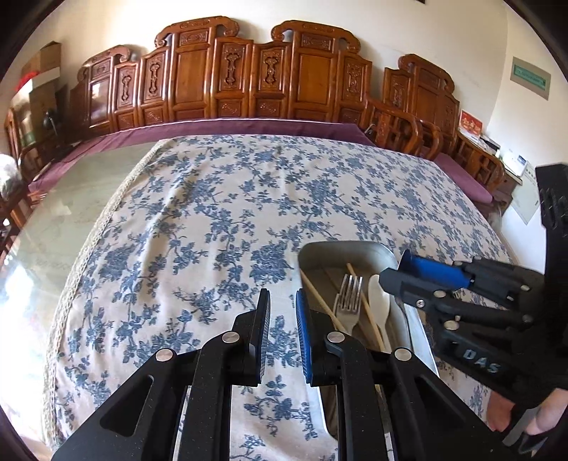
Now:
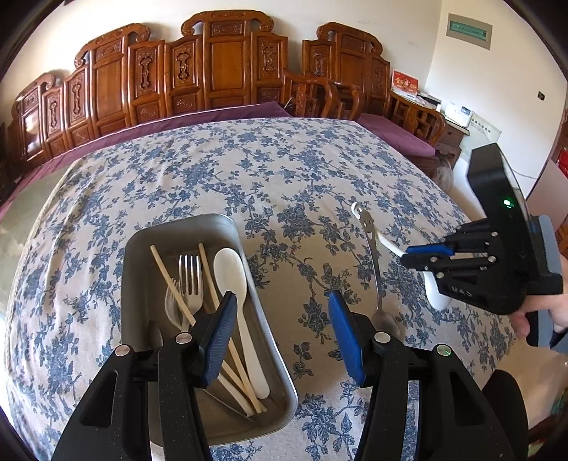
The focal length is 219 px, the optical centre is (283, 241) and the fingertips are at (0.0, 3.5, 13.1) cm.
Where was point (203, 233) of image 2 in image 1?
[357, 256]
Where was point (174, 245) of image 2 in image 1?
[326, 261]
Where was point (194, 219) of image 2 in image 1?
[354, 242]
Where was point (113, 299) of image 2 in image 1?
[253, 303]
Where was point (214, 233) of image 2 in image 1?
[366, 257]
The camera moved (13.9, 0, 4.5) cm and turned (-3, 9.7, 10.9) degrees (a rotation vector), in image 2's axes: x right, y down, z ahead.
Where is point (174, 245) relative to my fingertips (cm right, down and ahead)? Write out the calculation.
Match in image 1: (326, 261)
Lens distortion: too large to triangulate
Depth ~ 23.1 cm
Right of the camera ~ -12.6 cm
Down from the camera ~ 0.5 cm
Offset = (right, down, depth) - fingertips = (-12.6, 0.5, 23.1) - (0.0, 3.5, 13.1) = (-12.6, -3.0, 10.0) cm
Between the fingers? no
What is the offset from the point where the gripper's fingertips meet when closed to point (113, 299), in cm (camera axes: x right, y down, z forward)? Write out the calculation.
Match in image 1: (253, 303)
Lens distortion: too large to triangulate
Depth ~ 19.5 cm
Right of the camera ~ -20.3 cm
Down from the camera ~ 6.9 cm
Offset = (right, down, depth) - fingertips = (-20.3, 6.9, 19.5) - (0.0, 3.5, 13.1) = (-20.3, 3.4, 6.4) cm
Between the fingers? no
